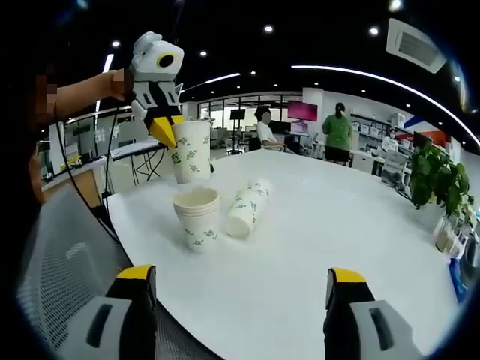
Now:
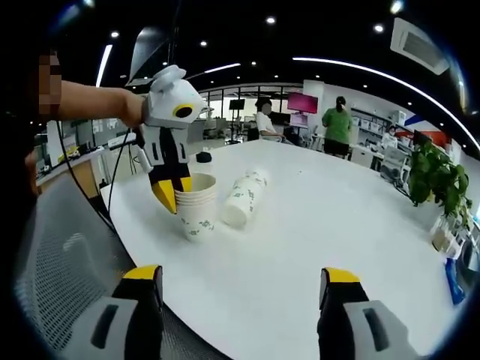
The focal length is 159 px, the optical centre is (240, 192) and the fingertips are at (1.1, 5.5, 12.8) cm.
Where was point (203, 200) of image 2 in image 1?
[206, 211]
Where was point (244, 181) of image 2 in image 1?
[247, 193]
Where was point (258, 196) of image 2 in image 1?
[261, 207]
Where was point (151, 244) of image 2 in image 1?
[154, 253]
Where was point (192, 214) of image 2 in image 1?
[196, 224]
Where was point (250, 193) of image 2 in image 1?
[252, 204]
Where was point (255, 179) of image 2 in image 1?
[257, 190]
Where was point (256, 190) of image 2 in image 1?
[258, 201]
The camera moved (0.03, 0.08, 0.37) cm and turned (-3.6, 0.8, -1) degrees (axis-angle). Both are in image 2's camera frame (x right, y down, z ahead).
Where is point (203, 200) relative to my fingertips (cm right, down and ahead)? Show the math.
Same point in image 1: (206, 211)
Lens distortion: small
With the camera's turn undone = (206, 211) rotated by (3.6, -0.8, 1) degrees = (204, 200)
Shift in x = 204 - 203 = 1 px, too small to triangulate
Depth by eye ≈ 22.0 cm
Right of the camera = (x - centre x) · depth / focal length = (203 - 240) · 22.0 / 159 = -5.1 cm
Down from the camera = (y - centre y) · depth / focal length = (200 - 192) · 22.0 / 159 = 1.1 cm
Offset = (right, down, depth) - fingertips = (-5.1, 1.1, 22.0) - (1.1, 5.5, 12.8) = (-6.2, -4.4, 9.2) cm
Would closing now pinch that exact spot? no
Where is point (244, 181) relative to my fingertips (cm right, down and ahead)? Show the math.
Same point in image 1: (247, 193)
Lens distortion: small
With the camera's turn undone = (247, 193) rotated by (3.6, -0.8, 1) degrees = (245, 183)
Shift in y = 183 - 181 = 2 px, too small to triangulate
Depth by eye ≈ 33.7 cm
Right of the camera = (x - centre x) · depth / focal length = (244 - 240) · 33.7 / 159 = 0.8 cm
Down from the camera = (y - centre y) · depth / focal length = (181 - 192) · 33.7 / 159 = -2.3 cm
Offset = (right, down, depth) - fingertips = (0.8, -2.3, 33.7) - (1.1, 5.5, 12.8) = (-0.3, -7.8, 20.9) cm
Would closing now pinch that exact spot? no
